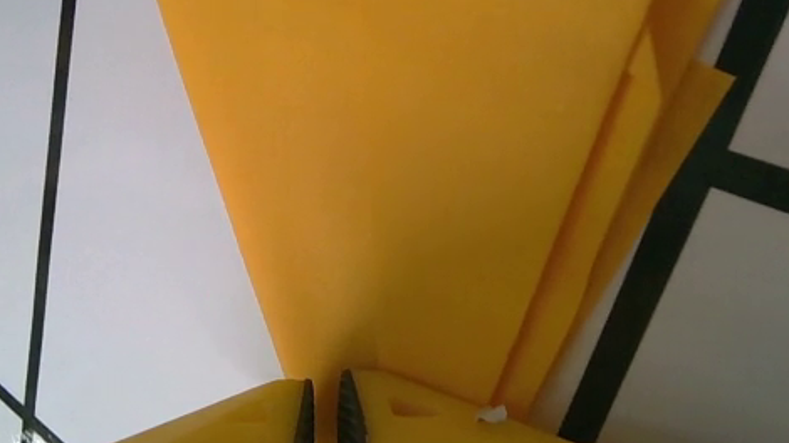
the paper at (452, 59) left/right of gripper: right
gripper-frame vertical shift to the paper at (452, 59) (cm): 4.9 up
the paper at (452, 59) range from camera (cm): 7.7
